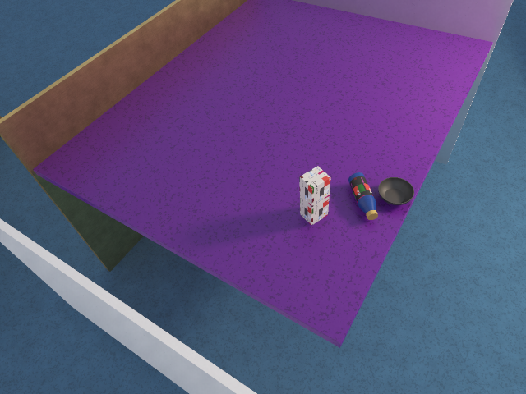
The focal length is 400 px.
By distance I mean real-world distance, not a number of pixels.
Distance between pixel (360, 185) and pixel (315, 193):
19.1 centimetres
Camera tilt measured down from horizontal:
51°
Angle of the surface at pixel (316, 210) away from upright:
0°
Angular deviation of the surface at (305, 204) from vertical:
0°
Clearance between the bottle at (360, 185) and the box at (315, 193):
8.9 centimetres
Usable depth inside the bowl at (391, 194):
2.7 centimetres
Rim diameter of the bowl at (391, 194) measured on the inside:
9.7 centimetres
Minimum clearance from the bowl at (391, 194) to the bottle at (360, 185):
2.0 centimetres
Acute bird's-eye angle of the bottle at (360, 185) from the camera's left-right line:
81°
